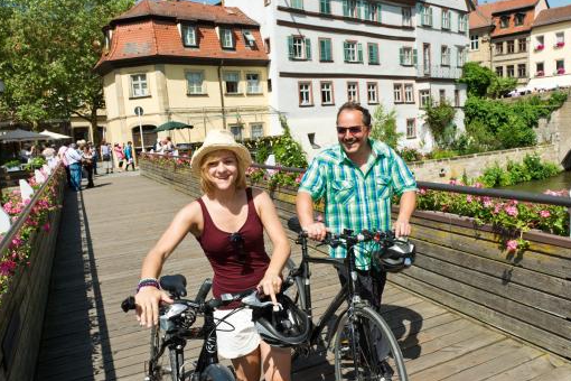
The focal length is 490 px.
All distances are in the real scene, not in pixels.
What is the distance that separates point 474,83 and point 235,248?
4513 centimetres

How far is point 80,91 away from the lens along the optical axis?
125 feet

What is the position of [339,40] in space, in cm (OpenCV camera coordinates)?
(389, -1070, 3490)

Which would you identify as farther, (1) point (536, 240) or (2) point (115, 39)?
(2) point (115, 39)

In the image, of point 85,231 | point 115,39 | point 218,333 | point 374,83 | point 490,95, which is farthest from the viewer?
point 490,95

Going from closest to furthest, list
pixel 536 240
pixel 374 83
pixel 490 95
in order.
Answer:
pixel 536 240, pixel 374 83, pixel 490 95

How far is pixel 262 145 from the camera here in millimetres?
25323

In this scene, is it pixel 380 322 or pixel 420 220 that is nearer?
pixel 380 322

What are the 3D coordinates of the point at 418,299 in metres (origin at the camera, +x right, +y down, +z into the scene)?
(1.48, 1.22, 5.45)

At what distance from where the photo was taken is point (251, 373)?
9.00ft

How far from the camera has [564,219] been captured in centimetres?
383

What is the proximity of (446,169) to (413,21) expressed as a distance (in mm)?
14642

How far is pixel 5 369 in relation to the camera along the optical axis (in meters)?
3.29

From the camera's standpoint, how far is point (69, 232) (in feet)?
36.0

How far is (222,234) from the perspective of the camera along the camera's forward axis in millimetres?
2681

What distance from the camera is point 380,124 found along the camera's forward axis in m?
35.5

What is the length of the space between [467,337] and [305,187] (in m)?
2.20

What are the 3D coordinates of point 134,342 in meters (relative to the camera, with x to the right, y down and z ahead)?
(-1.49, 1.50, 4.96)

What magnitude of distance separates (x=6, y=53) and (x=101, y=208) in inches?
1090

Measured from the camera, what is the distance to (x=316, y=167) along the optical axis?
3.54 m

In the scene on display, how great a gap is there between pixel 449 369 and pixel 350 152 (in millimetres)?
1956

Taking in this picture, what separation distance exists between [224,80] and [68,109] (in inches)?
561

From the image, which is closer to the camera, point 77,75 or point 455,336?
point 455,336
